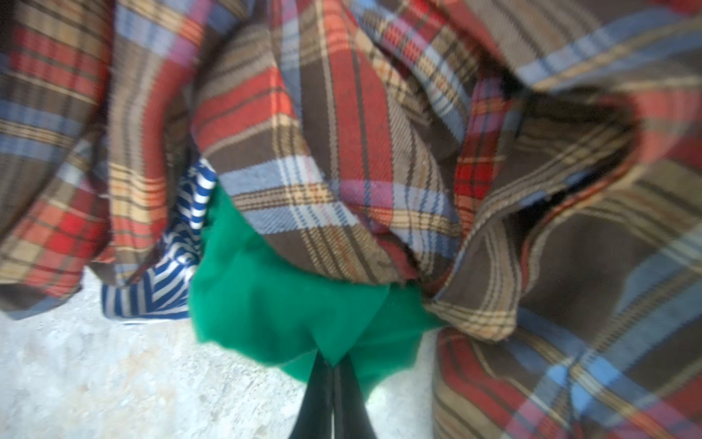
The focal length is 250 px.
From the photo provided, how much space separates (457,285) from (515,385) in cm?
5.4

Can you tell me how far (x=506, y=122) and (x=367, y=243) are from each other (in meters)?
0.088

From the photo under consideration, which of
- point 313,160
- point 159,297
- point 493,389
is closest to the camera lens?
point 313,160

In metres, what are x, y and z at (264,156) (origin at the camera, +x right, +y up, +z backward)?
(-0.024, 0.019, -0.081)

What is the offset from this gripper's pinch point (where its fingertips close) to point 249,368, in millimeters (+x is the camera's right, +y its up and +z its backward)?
(-56, -43, -69)

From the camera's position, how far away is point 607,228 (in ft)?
0.285

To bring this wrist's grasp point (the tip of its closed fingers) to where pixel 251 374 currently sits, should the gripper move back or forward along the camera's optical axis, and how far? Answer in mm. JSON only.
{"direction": "forward", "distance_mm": 68}

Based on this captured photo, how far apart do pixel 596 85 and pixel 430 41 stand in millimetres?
61

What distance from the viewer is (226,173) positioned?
89 millimetres

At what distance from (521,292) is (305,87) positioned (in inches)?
4.33

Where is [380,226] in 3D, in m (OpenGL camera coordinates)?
(0.015, -0.003, -0.083)

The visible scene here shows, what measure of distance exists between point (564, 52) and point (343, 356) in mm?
119

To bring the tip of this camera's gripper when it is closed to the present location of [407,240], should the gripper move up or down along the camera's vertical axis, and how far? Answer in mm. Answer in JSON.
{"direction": "up", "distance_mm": 43}

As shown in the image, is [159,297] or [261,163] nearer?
[261,163]

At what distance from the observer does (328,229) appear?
3.11 inches

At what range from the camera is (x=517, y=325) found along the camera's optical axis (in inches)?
3.91

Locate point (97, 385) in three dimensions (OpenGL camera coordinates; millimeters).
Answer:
(-186, -123, -192)

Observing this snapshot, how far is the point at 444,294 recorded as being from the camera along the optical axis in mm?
91

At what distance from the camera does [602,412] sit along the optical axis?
9.6cm

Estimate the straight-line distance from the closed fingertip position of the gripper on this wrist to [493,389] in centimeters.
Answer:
6.9

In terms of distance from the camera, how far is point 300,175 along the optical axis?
7.6 cm

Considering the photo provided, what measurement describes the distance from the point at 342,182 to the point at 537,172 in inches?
2.64

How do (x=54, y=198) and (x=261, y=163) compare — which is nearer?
(x=261, y=163)

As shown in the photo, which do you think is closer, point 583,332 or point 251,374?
point 583,332

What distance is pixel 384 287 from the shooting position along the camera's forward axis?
94mm

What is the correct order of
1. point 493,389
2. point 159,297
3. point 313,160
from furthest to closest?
point 159,297 → point 493,389 → point 313,160

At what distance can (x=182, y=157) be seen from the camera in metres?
0.104
